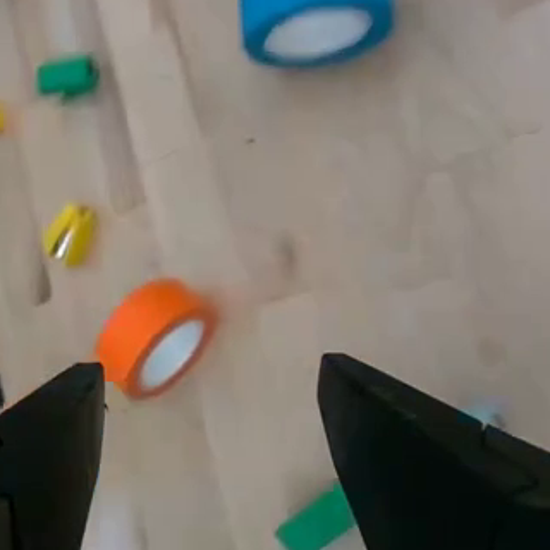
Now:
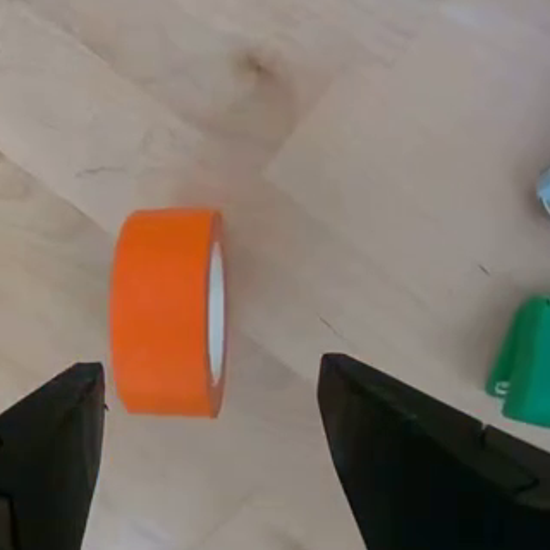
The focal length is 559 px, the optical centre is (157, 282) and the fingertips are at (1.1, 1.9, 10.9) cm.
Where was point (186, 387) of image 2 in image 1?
[121, 373]
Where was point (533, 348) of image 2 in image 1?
[305, 520]
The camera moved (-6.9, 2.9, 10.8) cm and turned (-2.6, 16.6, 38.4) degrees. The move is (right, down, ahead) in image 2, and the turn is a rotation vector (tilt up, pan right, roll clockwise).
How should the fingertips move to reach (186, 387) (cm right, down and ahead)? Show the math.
In image 1: (121, 373)
Lens distortion: small
Corrected for the turn = (121, 373) rotated by (2.6, -16.6, -38.4) degrees = (25, 409)
Parallax in x = 25 − 186 = -161 px
Pixels from centre = 25 − 157 = -132 px
Depth = (focal length × move right − pixels from centre × move ahead) ÷ parallax = (559 × (-6.9) − (-132) × 10.8) ÷ (-161) = (-3857.1 − (-1425.6)) ÷ (-161) = -2431.5 ÷ (-161) = 15.1 cm
Right of the camera = (x − centre x) × depth ÷ focal length = (186 − 157) × 15.1 ÷ 559 = 0.8 cm
Down from the camera = (y − centre y) × depth ÷ focal length = (387 − 282) × 15.1 ÷ 559 = 2.8 cm
From the fingertips = (right, down, depth) − fingertips = (0.8, 2.8, 15.1) − (1.1, 1.9, 10.9) = (-0.3, 0.9, 4.2) cm
Between the fingers? no
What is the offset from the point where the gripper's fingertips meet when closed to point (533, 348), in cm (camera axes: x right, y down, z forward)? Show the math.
In image 1: (305, 520)
Lens distortion: small
Corrected for the turn = (305, 520) rotated by (2.6, -16.6, -38.4) degrees = (248, 396)
Parallax in x = 248 − 533 = -285 px
Pixels from centre = 248 − 157 = 91 px
Depth = (focal length × move right − pixels from centre × move ahead) ÷ parallax = (559 × (-6.9) − 91 × 10.8) ÷ (-285) = (-3857.1 − 982.8) ÷ (-285) = -4839.9 ÷ (-285) = 17.0 cm
Right of the camera ≈ 11.6 cm
Down from the camera ≈ 2.0 cm
From the fingertips = (right, down, depth) − fingertips = (11.6, 2.0, 17.0) − (1.1, 1.9, 10.9) = (10.5, 0.1, 6.1) cm
Between the fingers? no
